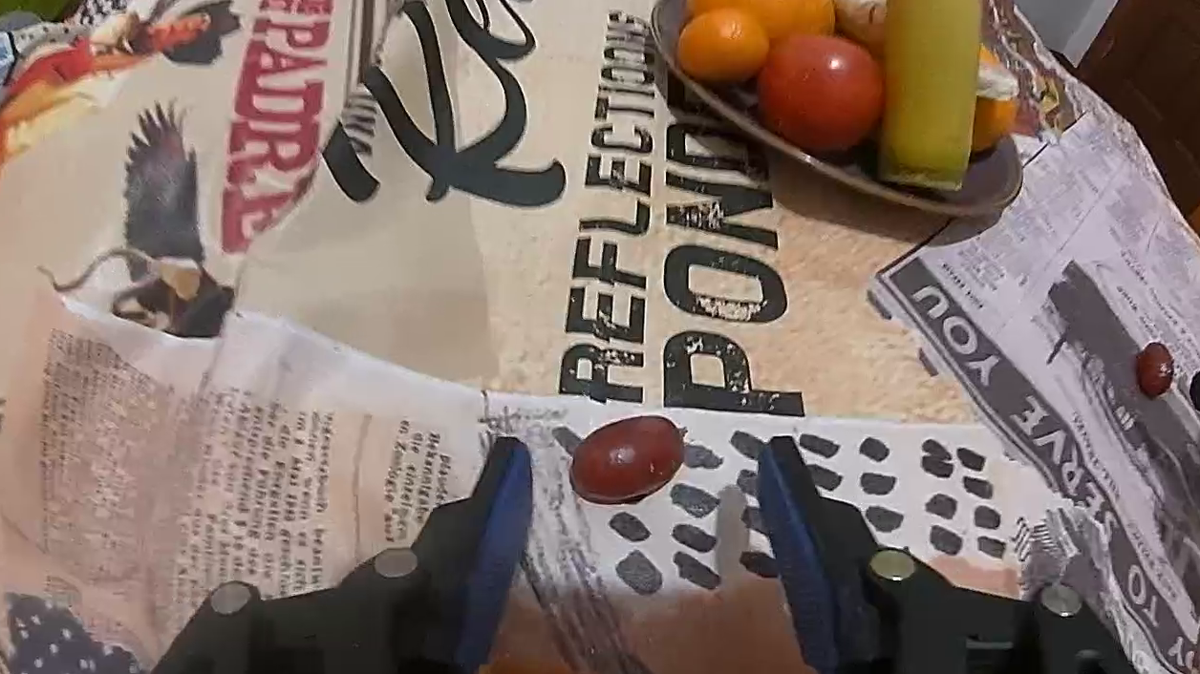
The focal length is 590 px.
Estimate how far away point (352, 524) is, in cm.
11.6
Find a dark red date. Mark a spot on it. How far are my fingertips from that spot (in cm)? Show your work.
Where the fingertips would meet: at (647, 455), depth ≈ 13.1 cm
Dark red date: at (623, 460), depth ≈ 13.6 cm
Forward = object depth - fingertip depth = 13.6 - 13.1 = 0.5 cm
Right of the fingertips ≈ -0.6 cm
Down from the fingertips ≈ 0.3 cm
Total distance = sqrt(forward^2 + right^2 + down^2) = sqrt(0.5^2 + (-0.6)^2 + 0.3^2) = 0.8 cm
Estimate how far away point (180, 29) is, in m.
0.175
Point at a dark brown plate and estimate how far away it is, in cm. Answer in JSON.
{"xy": [994, 179], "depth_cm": 23.5}
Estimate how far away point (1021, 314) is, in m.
0.204
